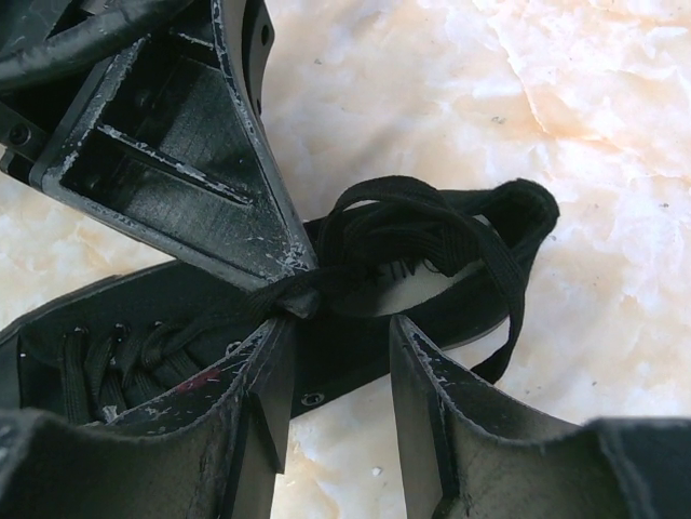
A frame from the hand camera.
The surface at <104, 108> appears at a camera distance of one hundred thirty-nine millimetres.
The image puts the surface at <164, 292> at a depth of one hundred eighty-eight millimetres.
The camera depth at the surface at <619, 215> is two hundred sixteen millimetres.
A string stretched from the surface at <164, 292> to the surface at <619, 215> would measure two hundred six millimetres.
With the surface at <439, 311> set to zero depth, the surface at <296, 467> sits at thirty-five millimetres.
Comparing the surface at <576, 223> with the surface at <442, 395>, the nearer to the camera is the surface at <442, 395>.
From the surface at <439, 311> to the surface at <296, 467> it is ninety-six millimetres.
